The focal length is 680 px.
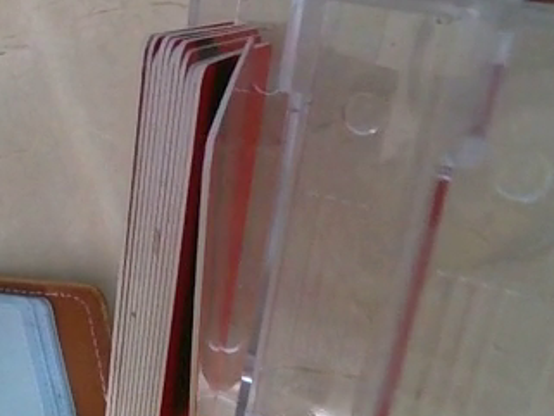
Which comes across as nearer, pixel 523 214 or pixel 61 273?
pixel 523 214

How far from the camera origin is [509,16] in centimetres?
12.2

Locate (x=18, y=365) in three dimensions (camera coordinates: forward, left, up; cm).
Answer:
(16.8, 6.7, -4.1)

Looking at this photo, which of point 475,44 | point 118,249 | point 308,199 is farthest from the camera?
point 118,249

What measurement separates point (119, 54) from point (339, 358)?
8.5 centimetres

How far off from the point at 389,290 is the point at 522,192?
0.03 meters

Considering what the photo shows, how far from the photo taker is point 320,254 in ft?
0.49

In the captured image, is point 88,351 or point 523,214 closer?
point 523,214

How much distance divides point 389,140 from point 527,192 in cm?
2.7

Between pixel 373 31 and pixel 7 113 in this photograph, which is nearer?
pixel 373 31

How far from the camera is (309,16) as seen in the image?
5.21 inches

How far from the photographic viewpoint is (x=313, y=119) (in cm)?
14.0

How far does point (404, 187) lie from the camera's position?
0.14 meters

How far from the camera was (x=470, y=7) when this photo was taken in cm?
12.2

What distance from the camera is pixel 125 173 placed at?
0.16 metres

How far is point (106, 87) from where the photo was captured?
158mm

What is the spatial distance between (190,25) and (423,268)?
0.233 ft

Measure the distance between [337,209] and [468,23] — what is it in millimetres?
44

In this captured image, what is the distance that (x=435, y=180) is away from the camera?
0.14m

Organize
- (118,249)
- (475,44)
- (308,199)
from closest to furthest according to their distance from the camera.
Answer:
(475,44), (308,199), (118,249)

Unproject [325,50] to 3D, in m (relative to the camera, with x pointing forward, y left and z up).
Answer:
(0.134, -0.009, 0.030)

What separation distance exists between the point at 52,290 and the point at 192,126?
3.79 inches

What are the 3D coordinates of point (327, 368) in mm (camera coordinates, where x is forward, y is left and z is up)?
(156, -11, -36)
